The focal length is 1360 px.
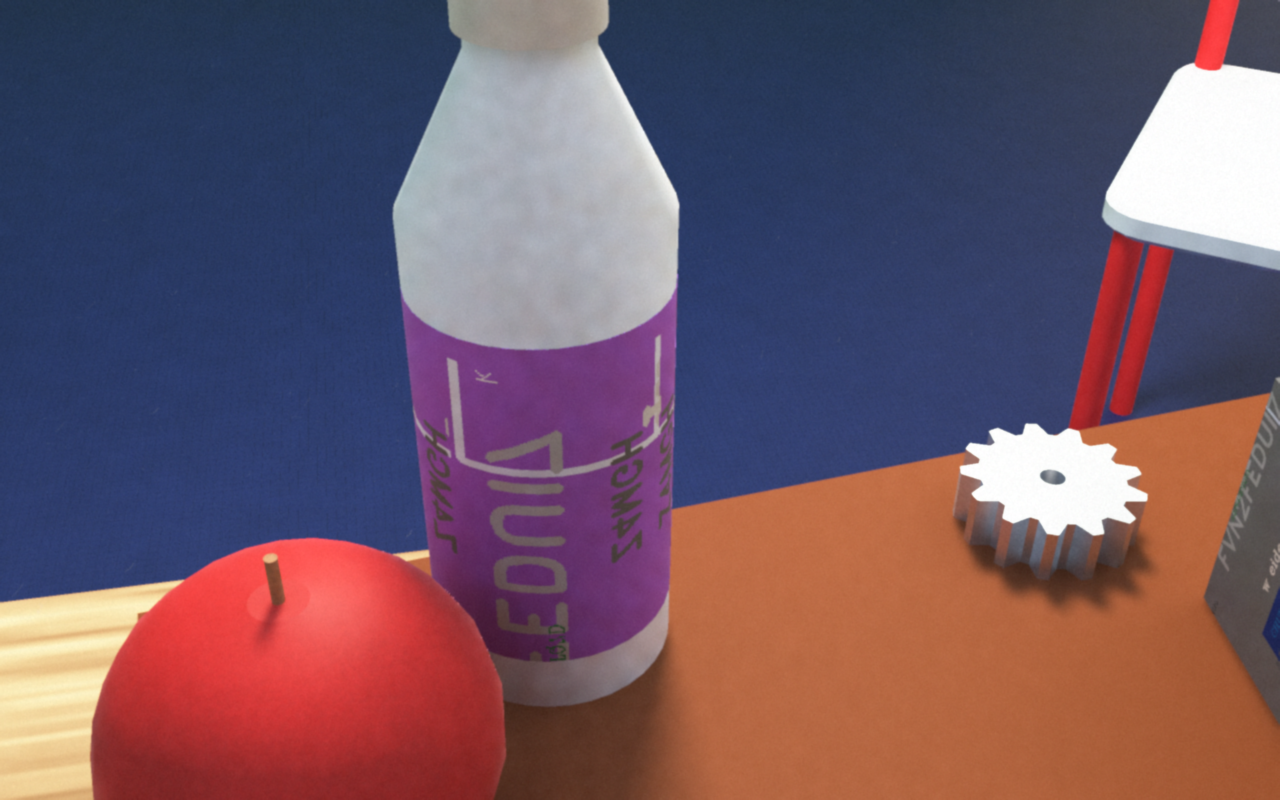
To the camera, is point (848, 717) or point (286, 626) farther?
point (848, 717)

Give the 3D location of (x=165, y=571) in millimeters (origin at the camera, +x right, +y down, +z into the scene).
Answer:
(-519, 188, 1486)

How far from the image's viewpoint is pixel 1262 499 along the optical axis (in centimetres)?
32.1

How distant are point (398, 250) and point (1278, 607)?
21.6 centimetres

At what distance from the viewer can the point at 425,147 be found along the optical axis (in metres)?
0.265

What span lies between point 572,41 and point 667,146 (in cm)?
220.0

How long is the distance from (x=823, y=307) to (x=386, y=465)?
0.685m

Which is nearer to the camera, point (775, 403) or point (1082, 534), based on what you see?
point (1082, 534)

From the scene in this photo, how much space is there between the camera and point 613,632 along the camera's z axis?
12.36 inches

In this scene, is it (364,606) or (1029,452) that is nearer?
(364,606)

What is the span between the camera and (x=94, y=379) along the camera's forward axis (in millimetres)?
1793

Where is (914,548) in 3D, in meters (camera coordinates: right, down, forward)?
(0.075, 0.040, 0.369)

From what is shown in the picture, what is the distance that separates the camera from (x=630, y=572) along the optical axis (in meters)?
0.307

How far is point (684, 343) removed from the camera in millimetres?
1875

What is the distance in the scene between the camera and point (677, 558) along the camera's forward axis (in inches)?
14.38

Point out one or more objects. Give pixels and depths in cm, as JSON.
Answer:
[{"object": "bottle", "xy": [543, 350], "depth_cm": 26.5}]

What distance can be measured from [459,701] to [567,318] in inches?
2.94

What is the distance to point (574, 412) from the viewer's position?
274mm
